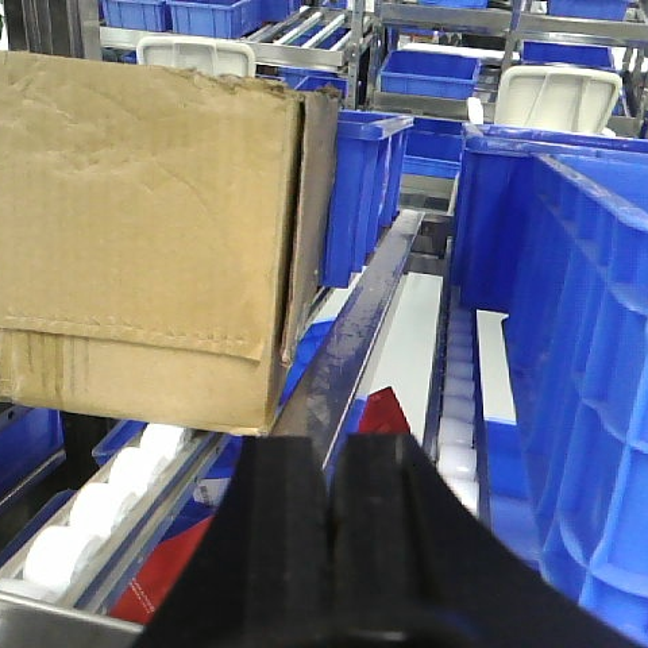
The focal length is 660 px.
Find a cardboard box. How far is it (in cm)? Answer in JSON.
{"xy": [108, 226], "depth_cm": 35.0}
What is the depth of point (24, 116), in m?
0.340
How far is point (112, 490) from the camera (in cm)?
33.8
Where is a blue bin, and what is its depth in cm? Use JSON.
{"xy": [633, 323], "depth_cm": 24.7}
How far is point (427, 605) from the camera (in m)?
0.070
